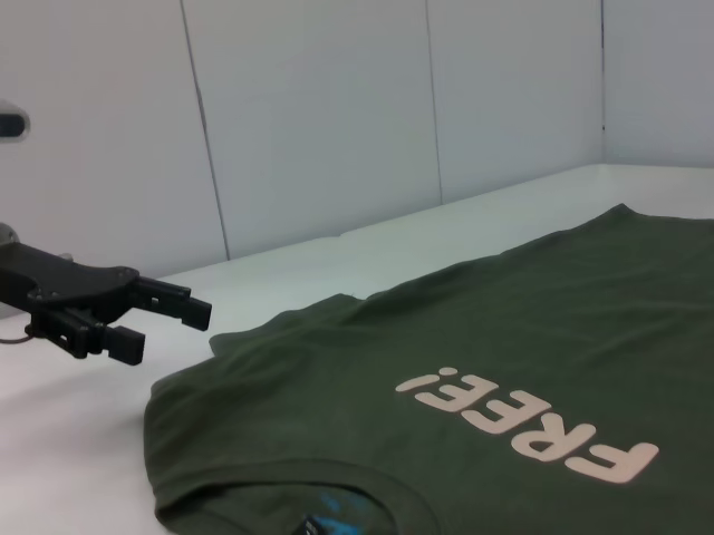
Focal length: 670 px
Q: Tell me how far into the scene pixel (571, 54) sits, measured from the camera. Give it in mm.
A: 1217 mm
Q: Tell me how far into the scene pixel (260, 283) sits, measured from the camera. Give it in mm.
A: 796 mm
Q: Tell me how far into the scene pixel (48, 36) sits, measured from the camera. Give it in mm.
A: 794 mm
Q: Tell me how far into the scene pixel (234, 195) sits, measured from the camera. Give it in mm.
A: 940 mm
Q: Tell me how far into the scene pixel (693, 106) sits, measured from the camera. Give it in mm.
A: 1126 mm
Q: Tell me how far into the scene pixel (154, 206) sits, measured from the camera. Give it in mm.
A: 886 mm
